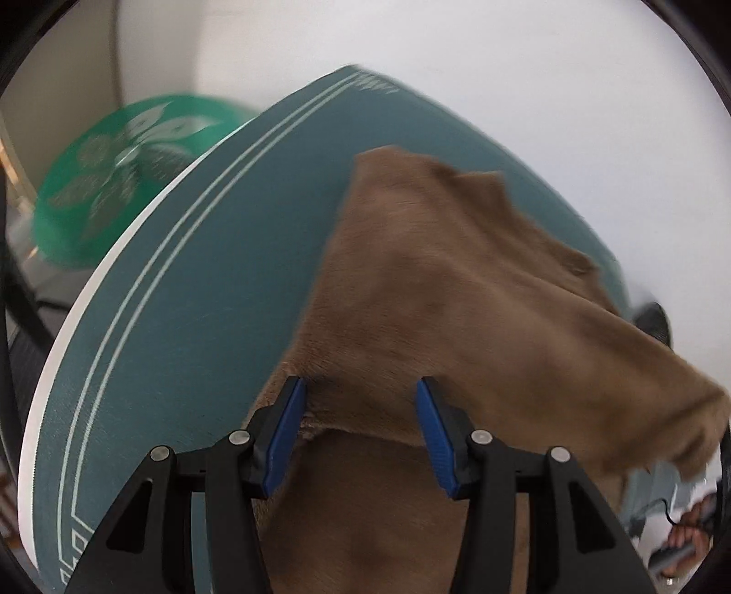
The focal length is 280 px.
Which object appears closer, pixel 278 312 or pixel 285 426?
pixel 285 426

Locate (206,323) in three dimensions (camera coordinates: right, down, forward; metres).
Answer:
(-0.088, 0.006, 0.140)

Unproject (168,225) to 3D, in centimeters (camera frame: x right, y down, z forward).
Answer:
(-13.2, -5.9, 14.9)

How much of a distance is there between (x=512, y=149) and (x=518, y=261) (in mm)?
411

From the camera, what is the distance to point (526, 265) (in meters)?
0.21

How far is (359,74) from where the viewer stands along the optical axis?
1.084ft

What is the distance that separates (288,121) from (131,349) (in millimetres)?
244

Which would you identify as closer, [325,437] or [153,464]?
[153,464]

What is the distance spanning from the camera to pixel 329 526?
0.11 meters

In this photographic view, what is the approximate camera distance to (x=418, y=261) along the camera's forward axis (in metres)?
0.16

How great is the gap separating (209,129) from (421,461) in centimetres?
63.7

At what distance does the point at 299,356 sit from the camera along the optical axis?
127 millimetres

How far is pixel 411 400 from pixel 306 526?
86mm

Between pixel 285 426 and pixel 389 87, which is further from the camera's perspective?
pixel 389 87

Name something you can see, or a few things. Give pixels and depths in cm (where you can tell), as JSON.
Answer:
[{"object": "brown fleece sweater", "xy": [457, 297]}, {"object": "teal table mat", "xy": [192, 320], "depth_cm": 13.7}, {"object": "green patterned basin", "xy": [114, 174]}]

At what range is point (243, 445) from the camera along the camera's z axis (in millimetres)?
68

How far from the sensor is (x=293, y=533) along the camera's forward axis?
0.10 meters

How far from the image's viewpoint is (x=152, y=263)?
0.14 metres
